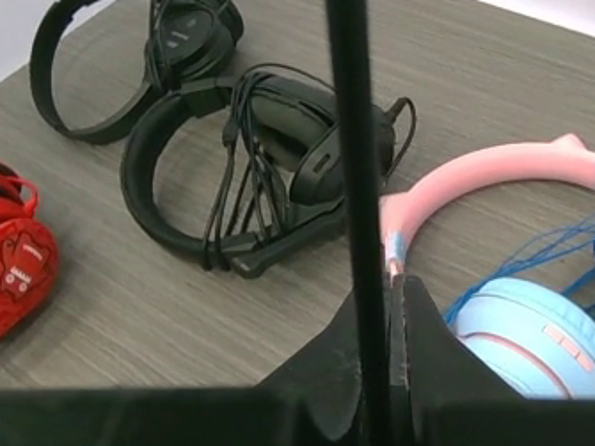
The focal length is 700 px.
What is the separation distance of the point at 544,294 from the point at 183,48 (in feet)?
1.147

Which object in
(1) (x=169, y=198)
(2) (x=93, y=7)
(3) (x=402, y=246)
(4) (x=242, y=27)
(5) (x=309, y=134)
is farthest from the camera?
(2) (x=93, y=7)

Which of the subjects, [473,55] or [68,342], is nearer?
[68,342]

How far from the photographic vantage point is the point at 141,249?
0.515m

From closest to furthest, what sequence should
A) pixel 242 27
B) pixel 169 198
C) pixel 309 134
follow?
pixel 309 134 < pixel 169 198 < pixel 242 27

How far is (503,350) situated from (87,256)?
1.037 feet

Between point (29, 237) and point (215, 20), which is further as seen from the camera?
point (215, 20)

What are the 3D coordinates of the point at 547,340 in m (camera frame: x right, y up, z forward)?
(0.121, -0.057, 0.323)

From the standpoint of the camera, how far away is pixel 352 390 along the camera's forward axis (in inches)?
3.40

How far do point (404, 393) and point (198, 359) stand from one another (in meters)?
0.378

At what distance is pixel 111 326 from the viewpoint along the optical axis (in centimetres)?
48.0

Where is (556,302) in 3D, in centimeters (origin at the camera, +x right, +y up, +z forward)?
(13.0, -4.0, 33.4)

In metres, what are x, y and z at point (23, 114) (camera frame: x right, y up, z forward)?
(-0.233, 0.094, 0.640)

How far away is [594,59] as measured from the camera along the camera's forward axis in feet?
1.784

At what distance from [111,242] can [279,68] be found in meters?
0.208

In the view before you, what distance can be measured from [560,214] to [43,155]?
412 mm

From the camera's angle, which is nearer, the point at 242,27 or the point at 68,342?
the point at 68,342

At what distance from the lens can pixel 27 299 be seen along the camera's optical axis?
0.467 metres

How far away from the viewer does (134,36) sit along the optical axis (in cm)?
68.2

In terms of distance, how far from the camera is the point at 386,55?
1.953ft

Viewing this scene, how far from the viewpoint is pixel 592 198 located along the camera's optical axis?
0.457m

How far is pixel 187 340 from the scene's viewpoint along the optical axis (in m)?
0.460

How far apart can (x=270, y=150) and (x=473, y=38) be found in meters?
0.222
